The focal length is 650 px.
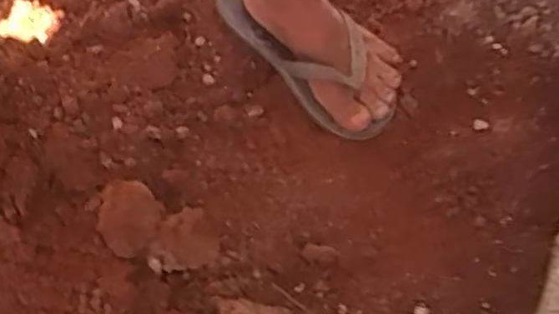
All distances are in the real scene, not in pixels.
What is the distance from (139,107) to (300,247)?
0.24 meters

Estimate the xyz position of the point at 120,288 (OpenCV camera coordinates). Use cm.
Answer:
(-15.8, 13.1, 62.5)

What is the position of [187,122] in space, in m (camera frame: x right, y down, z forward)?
(-0.109, -0.041, 0.764)

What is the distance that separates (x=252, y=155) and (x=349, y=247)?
15.2cm

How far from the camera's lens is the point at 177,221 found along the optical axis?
0.70 m

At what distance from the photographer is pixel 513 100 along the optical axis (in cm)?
78.6

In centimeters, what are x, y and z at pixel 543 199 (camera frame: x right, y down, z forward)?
(25.2, 4.5, 71.4)

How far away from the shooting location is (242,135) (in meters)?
0.78

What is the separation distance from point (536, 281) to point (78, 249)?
0.46 meters

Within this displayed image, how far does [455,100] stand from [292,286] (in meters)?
0.29

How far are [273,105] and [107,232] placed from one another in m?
0.26

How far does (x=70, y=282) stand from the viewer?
2.137ft

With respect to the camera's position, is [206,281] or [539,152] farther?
[539,152]

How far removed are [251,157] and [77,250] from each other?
0.744 ft

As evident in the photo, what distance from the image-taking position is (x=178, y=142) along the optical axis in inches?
29.07

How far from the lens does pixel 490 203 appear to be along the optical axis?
72.5cm

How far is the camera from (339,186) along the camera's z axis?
73.4cm

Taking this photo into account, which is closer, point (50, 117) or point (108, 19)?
point (50, 117)

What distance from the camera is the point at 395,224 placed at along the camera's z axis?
0.72 metres

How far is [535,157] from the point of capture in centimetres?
74.0
